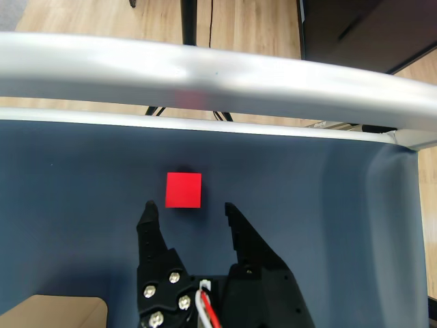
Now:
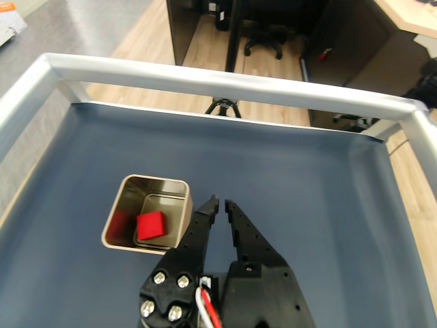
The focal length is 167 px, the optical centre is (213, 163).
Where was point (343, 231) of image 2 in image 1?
[329, 260]
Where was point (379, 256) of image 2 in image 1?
[365, 286]
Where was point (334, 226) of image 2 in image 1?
[317, 256]
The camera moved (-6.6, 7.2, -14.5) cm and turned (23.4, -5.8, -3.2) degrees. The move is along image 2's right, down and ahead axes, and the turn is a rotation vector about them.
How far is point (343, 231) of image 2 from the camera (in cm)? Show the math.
Match in image 1: (329, 260)
Lens distortion: small
Without the rotation = (329, 260) rotated by (-23.4, 5.8, 3.2) degrees = (414, 425)
Disparity in y = 425 - 231 = 194 px
Pixels from centre = 425 - 163 = 262 px
Depth = (focal length × move down - pixels from centre × move ahead) / disparity = (167 × 7.2 - 262 × (-14.5)) / 194 = (1202.4 - (-3799)) / 194 = 5001.4 / 194 = 25.8 cm
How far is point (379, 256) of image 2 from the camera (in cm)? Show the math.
Match in image 1: (365, 286)
Lens distortion: small
Without the rotation = (365, 286) rotated by (-23.4, 5.8, 3.2) degrees = (512, 515)
Disparity in y = 515 - 256 = 259 px
Pixels from centre = 515 - 163 = 352 px
Depth = (focal length × move down - pixels from centre × move ahead) / disparity = (167 × 7.2 - 352 × (-14.5)) / 259 = (1202.4 - (-5104)) / 259 = 6306.4 / 259 = 24.3 cm
